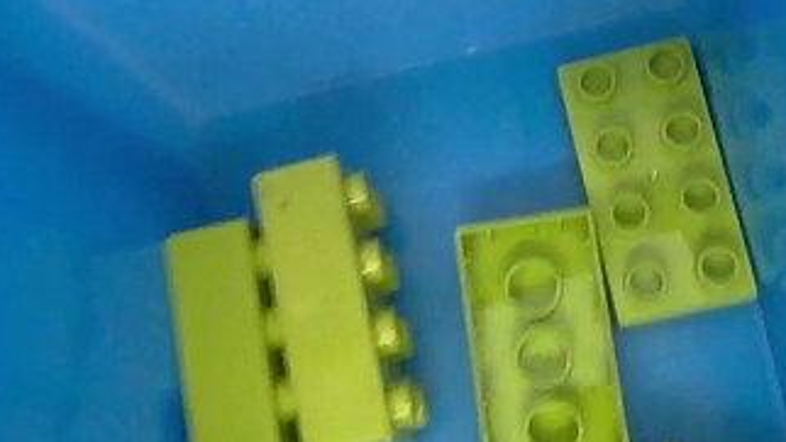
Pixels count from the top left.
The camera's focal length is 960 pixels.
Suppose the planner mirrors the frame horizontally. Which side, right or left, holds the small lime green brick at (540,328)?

Left

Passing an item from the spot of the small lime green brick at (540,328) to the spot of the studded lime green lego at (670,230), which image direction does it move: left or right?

Right

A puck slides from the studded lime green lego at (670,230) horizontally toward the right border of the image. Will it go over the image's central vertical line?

No

